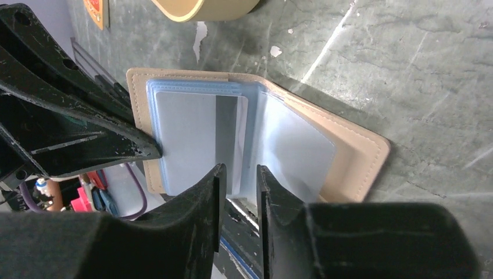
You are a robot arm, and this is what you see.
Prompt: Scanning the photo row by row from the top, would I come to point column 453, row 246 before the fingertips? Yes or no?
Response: No.

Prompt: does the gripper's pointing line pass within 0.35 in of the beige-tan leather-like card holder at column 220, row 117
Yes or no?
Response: no

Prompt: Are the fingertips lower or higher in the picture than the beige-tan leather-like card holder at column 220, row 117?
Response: The fingertips are lower in the picture.

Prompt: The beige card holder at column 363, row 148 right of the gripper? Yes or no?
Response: yes

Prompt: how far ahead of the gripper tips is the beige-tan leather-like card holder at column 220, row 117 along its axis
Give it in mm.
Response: Close to 29 mm.

